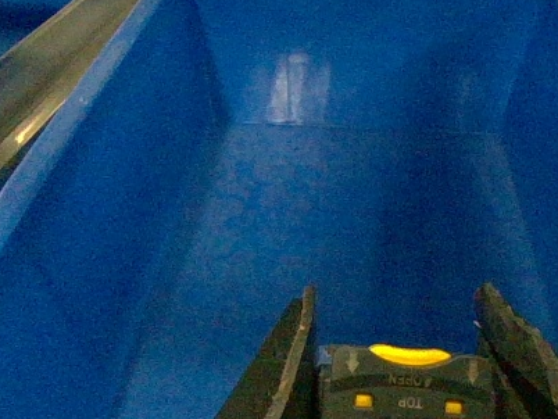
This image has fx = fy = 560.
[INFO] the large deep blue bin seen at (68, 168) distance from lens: 32 centimetres
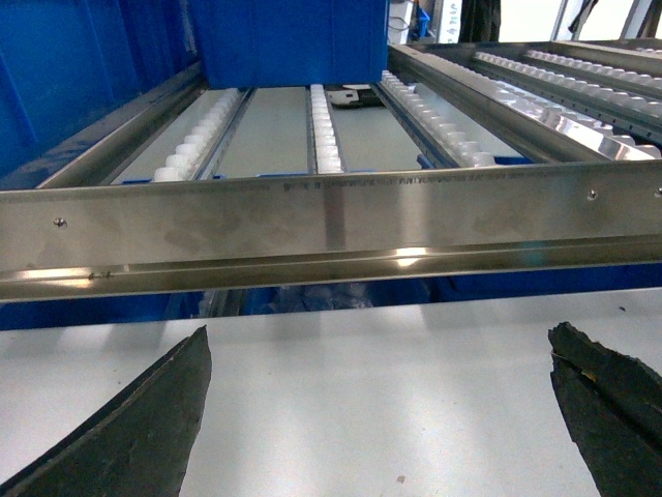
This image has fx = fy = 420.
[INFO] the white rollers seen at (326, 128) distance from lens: 51 centimetres
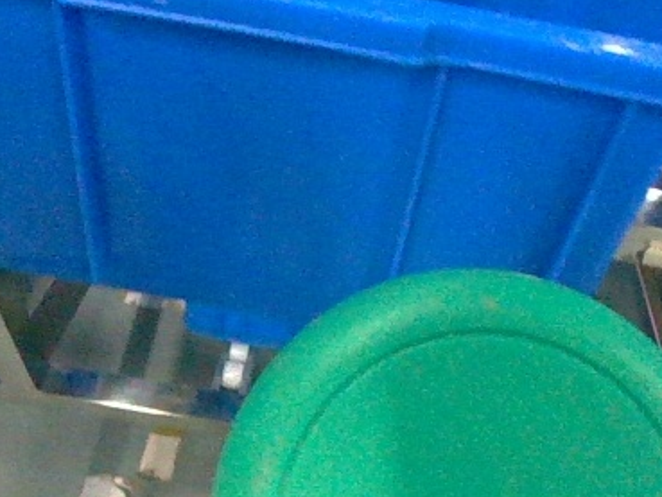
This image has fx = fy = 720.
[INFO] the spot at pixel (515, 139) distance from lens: 26 centimetres
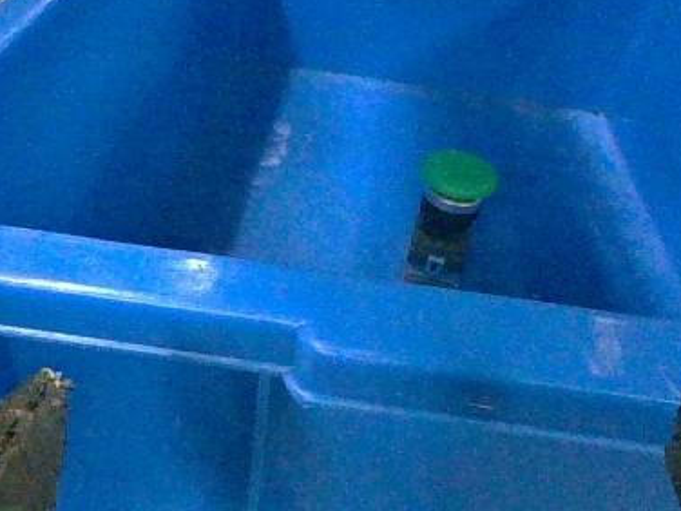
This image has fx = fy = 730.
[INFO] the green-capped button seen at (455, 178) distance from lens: 36 centimetres
